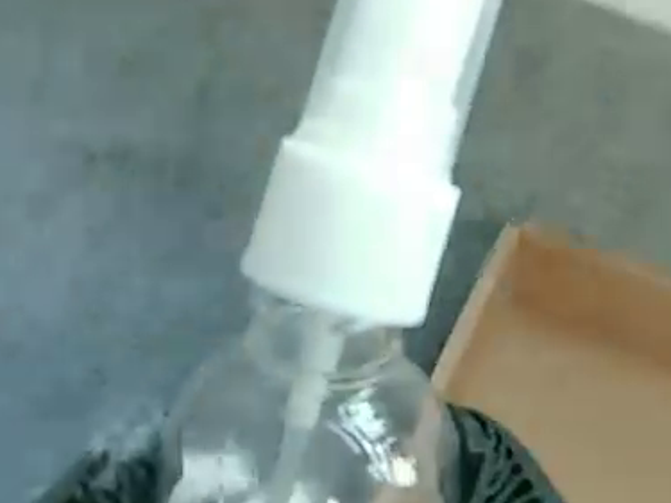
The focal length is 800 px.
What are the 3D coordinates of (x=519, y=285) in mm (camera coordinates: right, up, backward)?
(65, -12, -285)

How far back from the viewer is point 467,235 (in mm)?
314

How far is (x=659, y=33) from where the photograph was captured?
1.230 feet

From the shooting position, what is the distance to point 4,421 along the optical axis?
27.5 centimetres

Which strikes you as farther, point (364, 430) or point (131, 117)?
point (131, 117)

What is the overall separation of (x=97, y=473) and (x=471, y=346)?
0.175m

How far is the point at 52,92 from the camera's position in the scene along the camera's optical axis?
359 millimetres

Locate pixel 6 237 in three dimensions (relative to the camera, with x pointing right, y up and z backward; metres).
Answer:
(-0.129, 0.006, -0.317)

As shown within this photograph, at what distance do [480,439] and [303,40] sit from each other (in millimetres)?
293

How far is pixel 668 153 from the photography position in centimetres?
33.6

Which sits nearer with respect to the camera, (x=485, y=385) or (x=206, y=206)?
(x=485, y=385)

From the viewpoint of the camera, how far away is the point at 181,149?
340 mm

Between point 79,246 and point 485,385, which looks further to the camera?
point 79,246

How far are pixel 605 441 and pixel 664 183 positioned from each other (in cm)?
11.7

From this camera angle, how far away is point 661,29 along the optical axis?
37.7 centimetres

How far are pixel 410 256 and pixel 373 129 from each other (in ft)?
0.054

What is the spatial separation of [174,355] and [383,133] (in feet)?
0.675

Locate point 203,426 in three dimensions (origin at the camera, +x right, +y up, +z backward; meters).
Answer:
(-0.018, -0.023, -0.107)

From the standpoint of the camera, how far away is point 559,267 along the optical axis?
0.270 meters

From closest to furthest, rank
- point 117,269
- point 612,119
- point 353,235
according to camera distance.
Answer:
point 353,235 < point 117,269 < point 612,119

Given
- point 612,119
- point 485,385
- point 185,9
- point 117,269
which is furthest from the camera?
point 185,9

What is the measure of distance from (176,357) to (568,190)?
0.548 feet

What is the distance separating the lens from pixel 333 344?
4.12 inches
